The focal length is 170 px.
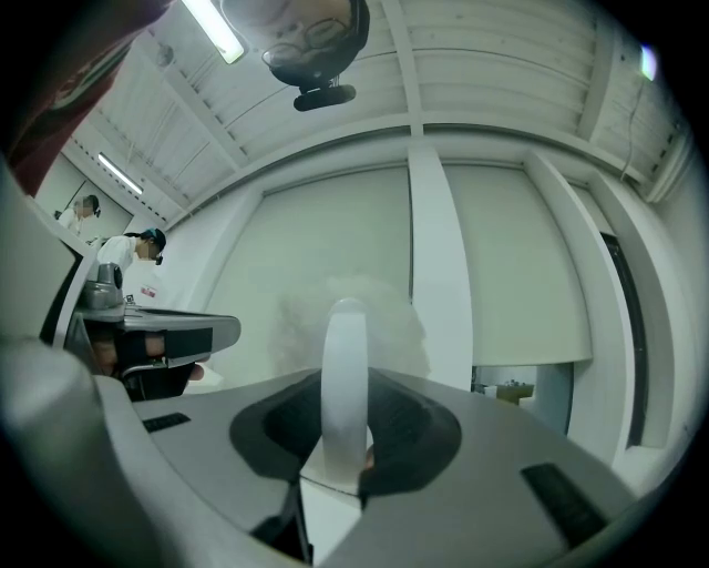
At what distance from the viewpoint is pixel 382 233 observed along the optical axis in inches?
36.93

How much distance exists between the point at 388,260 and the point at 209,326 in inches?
32.23

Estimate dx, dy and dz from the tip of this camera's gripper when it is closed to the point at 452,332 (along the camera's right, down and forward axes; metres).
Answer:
(0.339, 0.105, 0.383)

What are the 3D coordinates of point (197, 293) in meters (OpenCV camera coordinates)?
(-1.181, 0.073, 1.031)

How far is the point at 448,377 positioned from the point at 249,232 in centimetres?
168.7

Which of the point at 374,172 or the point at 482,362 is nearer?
the point at 482,362

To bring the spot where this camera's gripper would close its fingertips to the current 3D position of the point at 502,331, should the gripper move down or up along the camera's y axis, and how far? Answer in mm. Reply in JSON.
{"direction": "down", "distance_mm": 144}

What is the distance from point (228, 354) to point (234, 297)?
392mm

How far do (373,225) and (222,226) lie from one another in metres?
1.329

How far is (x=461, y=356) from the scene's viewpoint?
44.9cm

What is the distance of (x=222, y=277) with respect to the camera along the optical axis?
119.5 centimetres

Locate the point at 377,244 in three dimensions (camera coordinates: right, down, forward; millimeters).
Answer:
(147, -220, 919)

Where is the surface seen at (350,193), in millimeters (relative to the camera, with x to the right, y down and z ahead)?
(-2, -681, 1179)

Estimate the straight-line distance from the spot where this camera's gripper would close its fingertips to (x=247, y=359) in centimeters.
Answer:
99.5

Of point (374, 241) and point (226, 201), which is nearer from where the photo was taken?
point (374, 241)

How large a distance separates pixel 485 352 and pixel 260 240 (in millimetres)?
1573

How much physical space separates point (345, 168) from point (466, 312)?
4.716 ft

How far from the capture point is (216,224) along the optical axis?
4.334 ft

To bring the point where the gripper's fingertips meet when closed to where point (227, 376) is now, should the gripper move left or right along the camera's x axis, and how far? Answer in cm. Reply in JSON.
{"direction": "left", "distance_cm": 73.6}

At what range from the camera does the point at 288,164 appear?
4.540ft

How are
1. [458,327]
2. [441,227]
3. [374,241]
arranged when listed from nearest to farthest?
[458,327] < [441,227] < [374,241]

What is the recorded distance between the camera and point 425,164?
0.882 meters

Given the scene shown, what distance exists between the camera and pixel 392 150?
43.08 inches

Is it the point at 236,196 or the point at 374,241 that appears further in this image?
the point at 236,196

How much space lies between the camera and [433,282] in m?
0.579

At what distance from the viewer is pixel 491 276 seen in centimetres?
65.9

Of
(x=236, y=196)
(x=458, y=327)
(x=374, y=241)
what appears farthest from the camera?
(x=236, y=196)
